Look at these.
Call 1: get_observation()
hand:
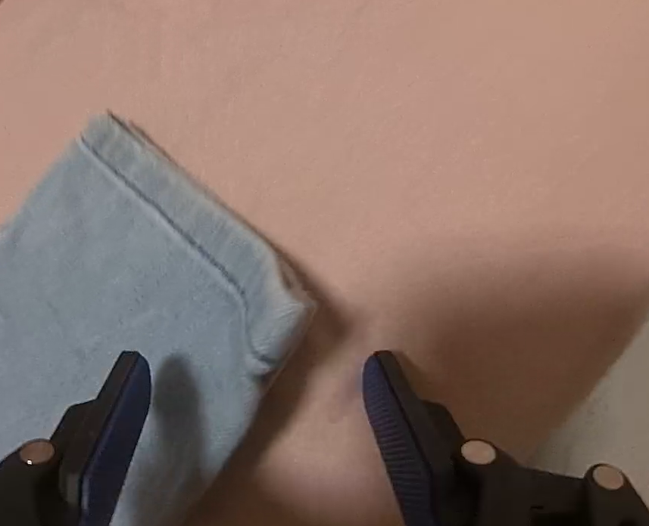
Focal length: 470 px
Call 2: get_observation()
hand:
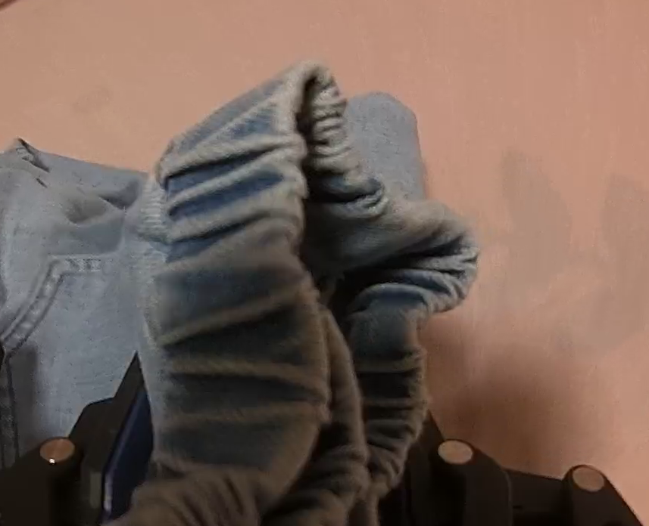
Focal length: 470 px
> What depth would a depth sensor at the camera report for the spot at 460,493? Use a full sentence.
From where the picture was taken, the spot at 460,493 is about 2.8 inches away.
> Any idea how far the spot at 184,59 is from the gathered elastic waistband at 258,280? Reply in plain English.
Straight-line distance, the spot at 184,59 to the gathered elastic waistband at 258,280: 9.9 inches.
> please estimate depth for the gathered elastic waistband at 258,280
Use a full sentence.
Along the camera's viewing axis, the gathered elastic waistband at 258,280 is 2.9 inches out.
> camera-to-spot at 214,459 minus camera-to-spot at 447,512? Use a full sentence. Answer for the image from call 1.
The depth of the spot at 214,459 exceeds that of the spot at 447,512 by 2.5 inches.
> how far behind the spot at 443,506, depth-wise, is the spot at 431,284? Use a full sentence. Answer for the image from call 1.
Compared with the spot at 443,506, the spot at 431,284 is farther from the lens by 2.9 inches.
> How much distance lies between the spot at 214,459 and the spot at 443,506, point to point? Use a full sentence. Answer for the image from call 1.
Measured point to point, the spot at 214,459 and the spot at 443,506 are 3.3 inches apart.
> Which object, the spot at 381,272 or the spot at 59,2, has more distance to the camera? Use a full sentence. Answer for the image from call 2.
From the camera's viewpoint, the farther of the spot at 381,272 and the spot at 59,2 is the spot at 59,2.
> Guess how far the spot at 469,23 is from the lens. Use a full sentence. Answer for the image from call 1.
The estimated depth of the spot at 469,23 from the camera is 6.7 inches.
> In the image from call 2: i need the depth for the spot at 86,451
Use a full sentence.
The distance from the camera to the spot at 86,451 is 2.9 inches.
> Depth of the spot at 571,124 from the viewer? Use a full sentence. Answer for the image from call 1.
Looking through the camera, the spot at 571,124 is about 5.8 inches away.
